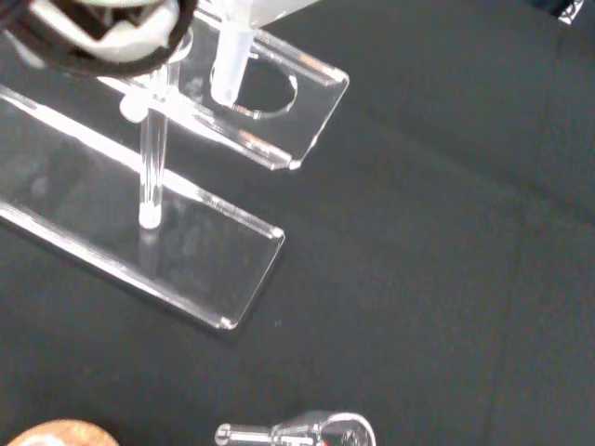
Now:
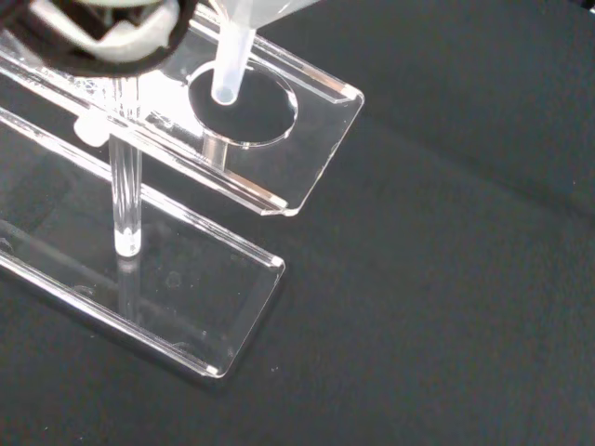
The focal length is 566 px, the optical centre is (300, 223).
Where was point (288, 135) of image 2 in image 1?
[289, 108]
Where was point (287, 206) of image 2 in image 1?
[292, 159]
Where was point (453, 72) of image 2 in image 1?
[428, 71]
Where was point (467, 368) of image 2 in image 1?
[443, 321]
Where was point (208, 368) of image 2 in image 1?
[222, 321]
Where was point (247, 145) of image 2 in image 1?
[258, 113]
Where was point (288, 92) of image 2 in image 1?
[290, 76]
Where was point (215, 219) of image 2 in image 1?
[224, 197]
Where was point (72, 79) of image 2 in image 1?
hidden
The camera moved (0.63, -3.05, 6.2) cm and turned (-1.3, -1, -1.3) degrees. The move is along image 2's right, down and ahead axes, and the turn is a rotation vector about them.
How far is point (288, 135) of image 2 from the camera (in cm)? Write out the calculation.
Match in image 1: (289, 108)
Lens distortion: small
With the camera's turn undone = (289, 108) rotated by (1.3, 1, 1.3) degrees = (302, 94)
Shift in y = 94 - 135 = -41 px
Pixels from centre = 94 - 223 = -129 px
Depth = (focal length * move down - pixels from centre * move ahead) / shift = (566 * (-3.05) - (-129) * 6.2) / (-41) = (-1726.3 - (-799.8)) / (-41) = -926.5 / (-41) = 22.6 cm
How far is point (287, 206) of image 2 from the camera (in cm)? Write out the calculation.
Match in image 1: (292, 159)
Lens distortion: small
With the camera's turn undone = (292, 159) rotated by (1.3, 1, 1.3) degrees = (303, 146)
Shift in y = 146 - 206 = -60 px
Pixels from centre = 146 - 223 = -77 px
Depth = (focal length * move down - pixels from centre * move ahead) / shift = (566 * (-3.05) - (-77) * 6.2) / (-60) = (-1726.3 - (-477.4)) / (-60) = -1248.9 / (-60) = 20.8 cm
